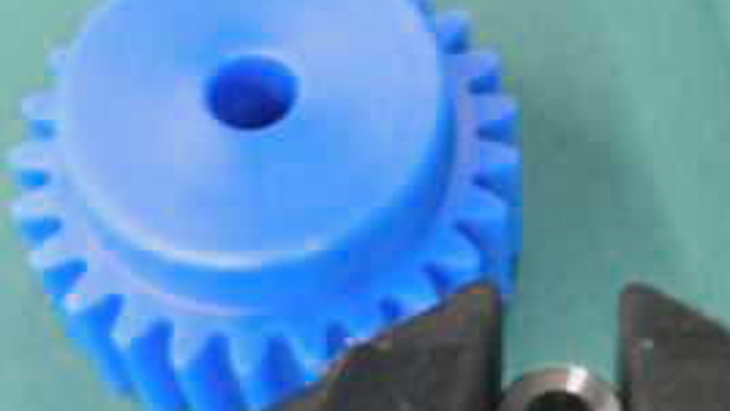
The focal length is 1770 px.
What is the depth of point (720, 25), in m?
0.324
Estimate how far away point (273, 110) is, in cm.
27.8
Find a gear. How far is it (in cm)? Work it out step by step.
Position in the image: (268, 167)
Edge pixels: (35, 272), (492, 52)
Span in pixels = sqrt((492 - 35)**2 + (272 - 52)**2) = 507 px
True span ~ 7.9 cm
Distance = focal length * true span / span in pixels = 1770 * 7.9 / 507 = 27.6 cm
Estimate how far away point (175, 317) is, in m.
0.262
